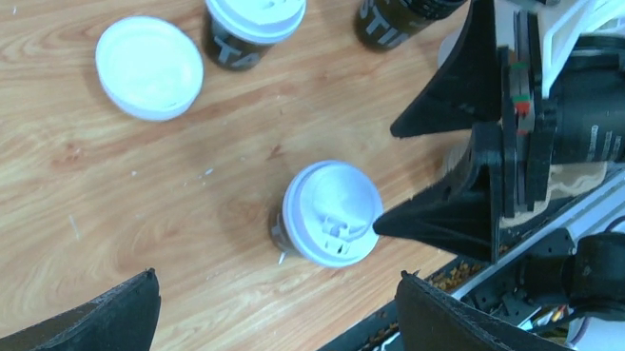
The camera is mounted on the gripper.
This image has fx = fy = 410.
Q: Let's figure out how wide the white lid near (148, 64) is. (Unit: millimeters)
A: 94 mm
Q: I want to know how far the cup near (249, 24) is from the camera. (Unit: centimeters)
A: 33.1 cm
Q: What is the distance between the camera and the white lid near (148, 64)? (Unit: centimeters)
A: 37.1 cm
